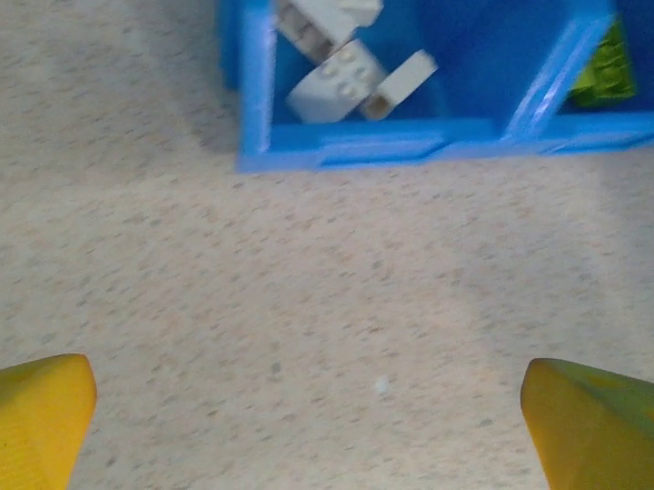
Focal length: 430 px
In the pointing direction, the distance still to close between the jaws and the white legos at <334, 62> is 8.0 in.
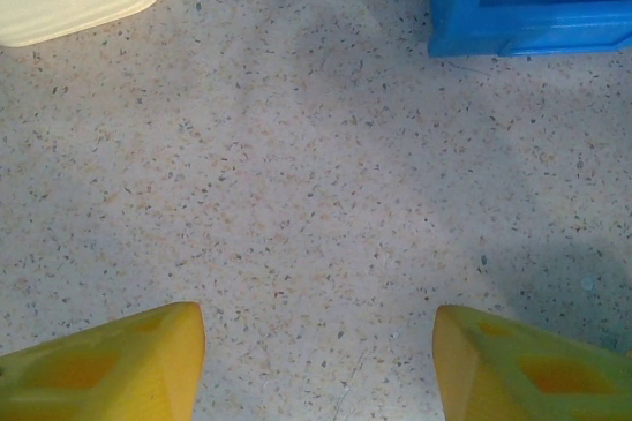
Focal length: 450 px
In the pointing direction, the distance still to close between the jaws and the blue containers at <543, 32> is 6.8 in.
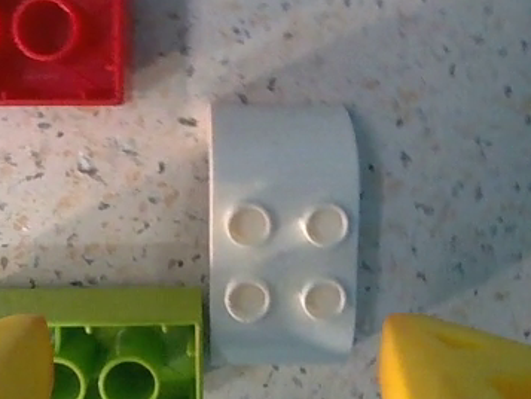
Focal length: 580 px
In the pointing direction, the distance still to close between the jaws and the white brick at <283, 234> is 1.3 in.
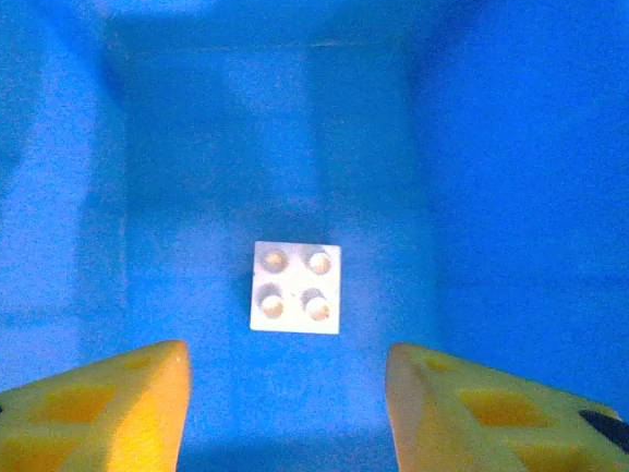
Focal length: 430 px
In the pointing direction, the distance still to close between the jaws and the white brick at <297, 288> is 2.1 in.
